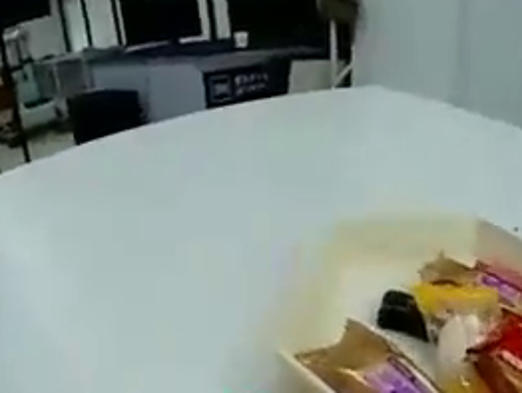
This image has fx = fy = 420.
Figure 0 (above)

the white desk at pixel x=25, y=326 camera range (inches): 8.3
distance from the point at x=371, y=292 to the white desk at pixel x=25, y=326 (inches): 8.0
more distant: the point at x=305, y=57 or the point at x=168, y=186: point at x=305, y=57
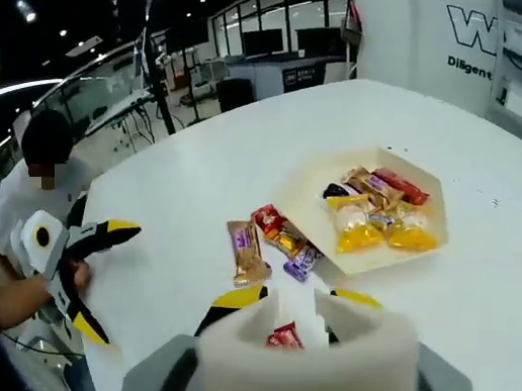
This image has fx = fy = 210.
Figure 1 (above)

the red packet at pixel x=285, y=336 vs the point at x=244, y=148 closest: red packet at pixel x=285, y=336
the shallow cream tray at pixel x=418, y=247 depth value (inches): 6.6
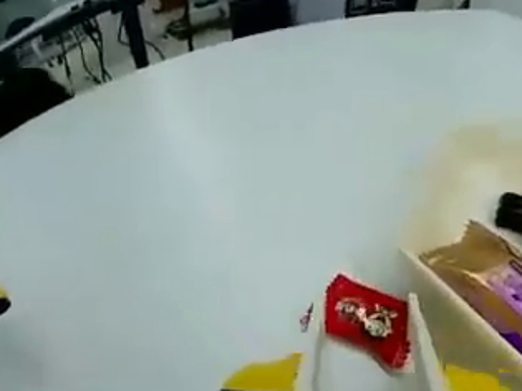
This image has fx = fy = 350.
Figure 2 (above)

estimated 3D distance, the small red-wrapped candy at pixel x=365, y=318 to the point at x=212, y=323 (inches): 2.7
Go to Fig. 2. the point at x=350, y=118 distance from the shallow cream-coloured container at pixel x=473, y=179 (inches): 4.9
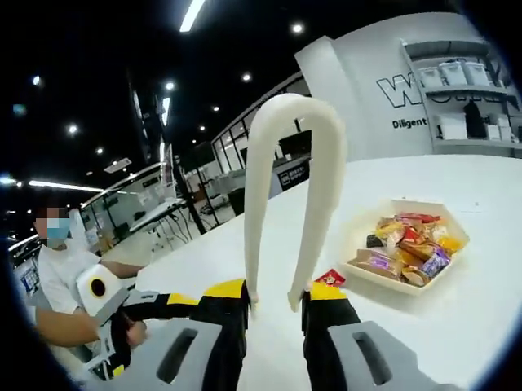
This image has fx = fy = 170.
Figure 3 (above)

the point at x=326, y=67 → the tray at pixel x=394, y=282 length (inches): 109.5
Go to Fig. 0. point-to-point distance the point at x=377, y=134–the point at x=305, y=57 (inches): 74.9
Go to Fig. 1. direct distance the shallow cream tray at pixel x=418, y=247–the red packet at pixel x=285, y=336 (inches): 6.1
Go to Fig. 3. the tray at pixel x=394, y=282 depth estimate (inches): 5.1
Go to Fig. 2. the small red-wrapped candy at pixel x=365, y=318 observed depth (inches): 5.2
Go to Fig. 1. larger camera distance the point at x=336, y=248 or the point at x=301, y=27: point at x=301, y=27
